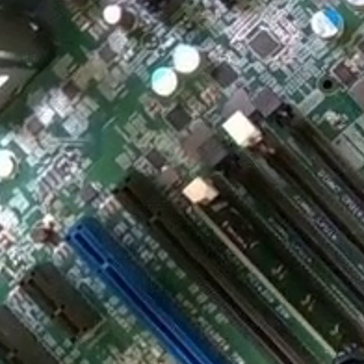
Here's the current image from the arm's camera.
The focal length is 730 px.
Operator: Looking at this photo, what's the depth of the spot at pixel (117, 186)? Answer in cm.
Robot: roughly 21.8 cm
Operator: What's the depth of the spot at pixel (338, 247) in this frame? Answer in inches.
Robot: roughly 8.4 in
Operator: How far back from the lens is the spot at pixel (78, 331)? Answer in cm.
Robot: roughly 22.6 cm
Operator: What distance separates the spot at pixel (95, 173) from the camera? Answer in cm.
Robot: roughly 23.0 cm
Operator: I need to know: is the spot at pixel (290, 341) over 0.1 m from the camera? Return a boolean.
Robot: true
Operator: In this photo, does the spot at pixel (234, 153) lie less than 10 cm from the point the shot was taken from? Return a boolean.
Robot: false
